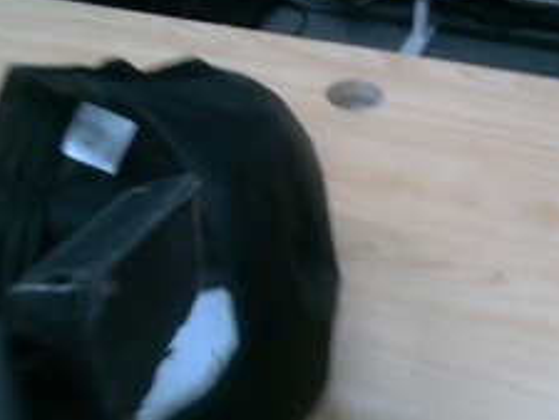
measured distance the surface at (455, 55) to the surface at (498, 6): 444 mm
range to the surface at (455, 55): 1687 mm
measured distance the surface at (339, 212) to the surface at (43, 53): 358 mm
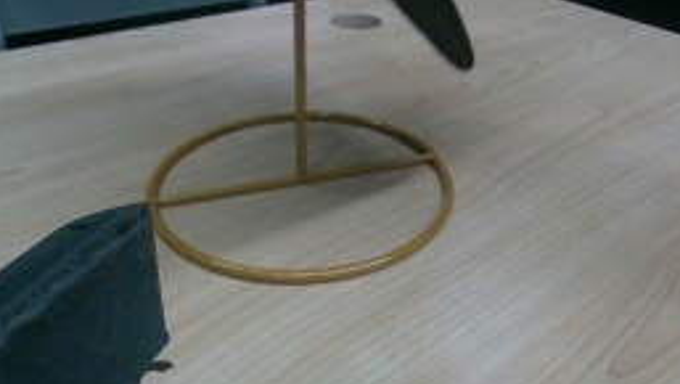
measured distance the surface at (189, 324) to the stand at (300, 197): 97 mm
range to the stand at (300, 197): 302 mm
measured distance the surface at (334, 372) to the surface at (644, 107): 324 mm
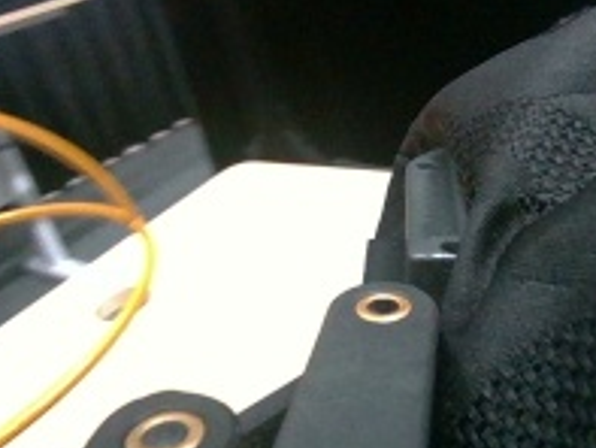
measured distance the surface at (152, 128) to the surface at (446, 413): 2718 mm
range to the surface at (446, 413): 72 mm
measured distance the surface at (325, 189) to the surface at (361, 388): 608 mm
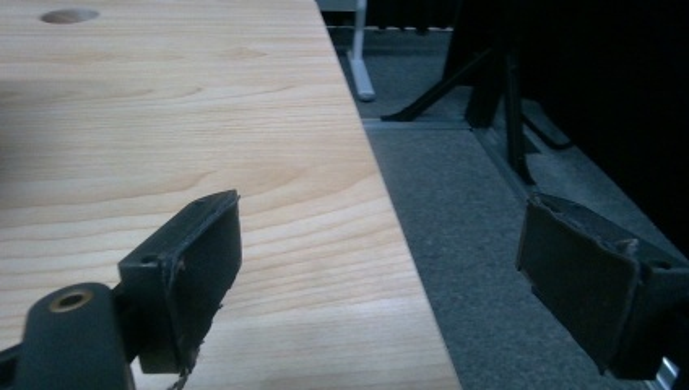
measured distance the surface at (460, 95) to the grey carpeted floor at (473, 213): 720 mm
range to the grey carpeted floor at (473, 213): 1060 mm
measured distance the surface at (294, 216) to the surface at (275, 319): 52 mm
